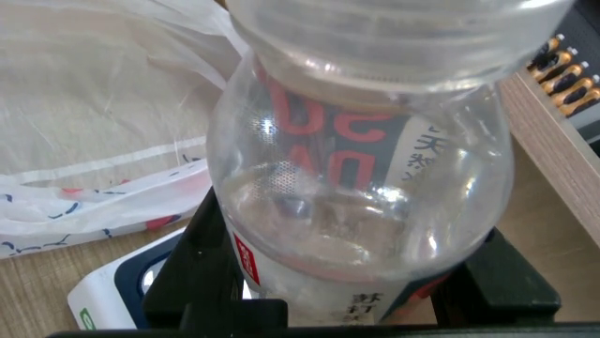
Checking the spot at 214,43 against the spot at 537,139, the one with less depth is the spot at 537,139.
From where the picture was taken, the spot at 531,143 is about 8.8 inches away.
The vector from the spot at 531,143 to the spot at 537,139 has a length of 0.2 inches.
